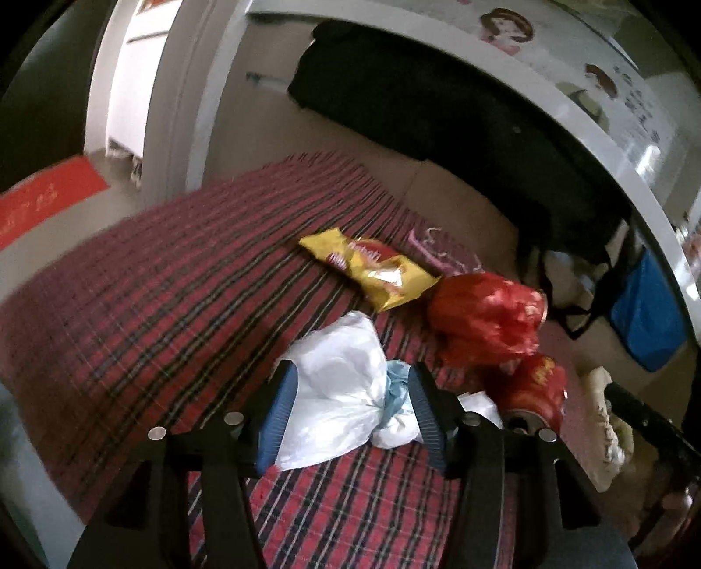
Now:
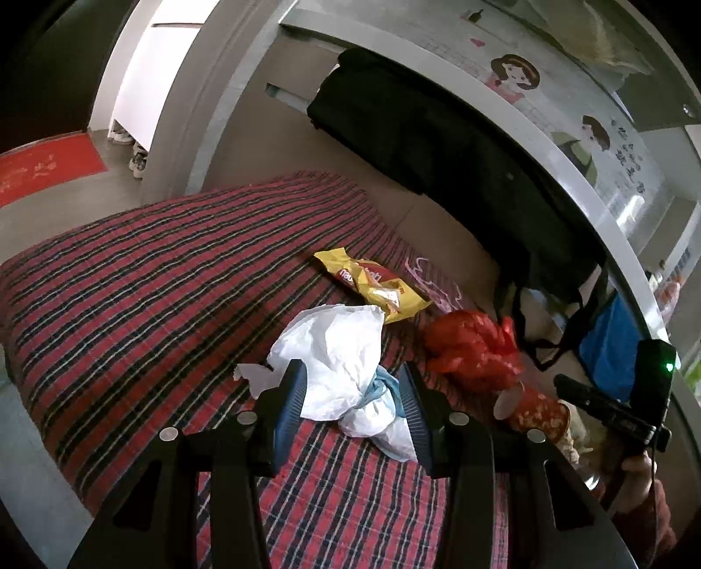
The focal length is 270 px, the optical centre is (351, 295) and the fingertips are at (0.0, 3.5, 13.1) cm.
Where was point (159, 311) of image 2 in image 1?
[134, 328]
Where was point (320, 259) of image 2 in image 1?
[306, 246]
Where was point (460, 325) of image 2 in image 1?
[472, 304]
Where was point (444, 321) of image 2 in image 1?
[455, 301]
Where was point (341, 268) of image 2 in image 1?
[331, 252]
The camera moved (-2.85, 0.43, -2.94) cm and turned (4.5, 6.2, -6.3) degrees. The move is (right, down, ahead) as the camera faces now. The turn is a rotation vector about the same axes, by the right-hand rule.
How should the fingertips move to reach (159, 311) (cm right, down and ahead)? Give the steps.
Same point in image 1: (134, 328)
Lens distortion: too large to triangulate
Depth ~ 13.7 cm
Right of the camera ~ -11.9 cm
Down from the camera ~ 1.0 cm
From the fingertips = (right, down, depth) - fingertips = (-11.9, 1.0, 13.7) - (0.0, 3.5, 13.1) = (-11.9, -2.5, 0.6) cm
Between the fingers? no
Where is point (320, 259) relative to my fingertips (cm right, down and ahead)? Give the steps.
Same point in image 1: (306, 246)
Lens distortion: small
Without the rotation = (306, 246) rotated by (-4.5, -6.2, 6.3) degrees = (281, 260)
Parallax in x = 281 - 320 = -39 px
Pixels from centre = 281 - 351 = -70 px
Depth = (focal length * move right - pixels from centre * move ahead) / parallax = (270 * (-2.85) - (-70) * (-2.94)) / (-39) = (-769.5 - 205.8) / (-39) = -975.3 / (-39) = 25.0 cm
Right of the camera = (x - centre x) * depth / focal length = (320 - 351) * 25.0 / 270 = -2.9 cm
Down from the camera = (y - centre y) * depth / focal length = (259 - 295) * 25.0 / 270 = -3.3 cm
From the fingertips = (right, down, depth) - fingertips = (-2.9, -3.3, 25.0) - (0.0, 3.5, 13.1) = (-2.9, -6.8, 11.9) cm
Between the fingers? no
